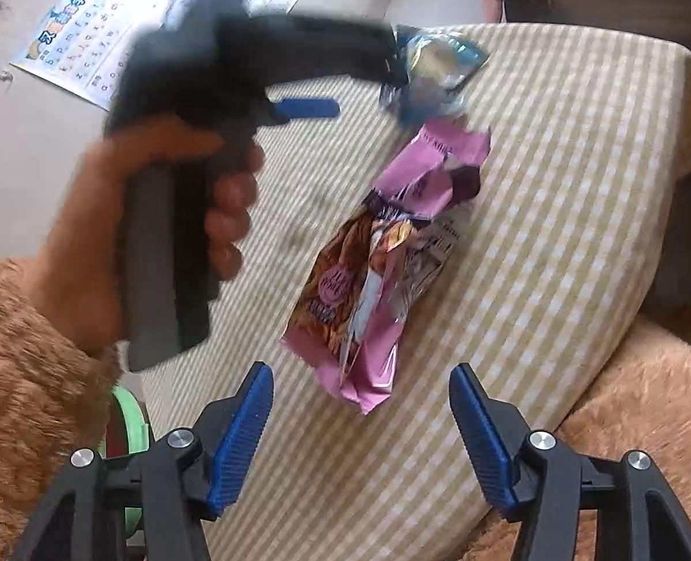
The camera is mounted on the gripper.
How far from the yellow-and-white checked cloth @ (563,240) is point (290,151)? [mm]
Answer:
281
Tell me if the yellow-and-white checked cloth @ (563,240) is beyond 200 millimetres from the camera. Reply YES or NO.
Answer:
NO
Tell me the distance between the camera and point (463,98). [mm]
Answer:
212
I want to know how far point (619,356) is from point (591,55). [mm]
Answer:
184
What depth would a depth sensor at the camera report for point (327,20)? [mm]
Answer:
139
What is the distance between point (617,367) and point (463,98), measured point to point? [mm]
Answer:
193
Check if point (617,367) is closer to camera than point (591,55). Reply YES or NO.
Answer:
YES
Now determine: point (290,151) or point (619,356), which is farther from the camera?
Answer:
point (290,151)
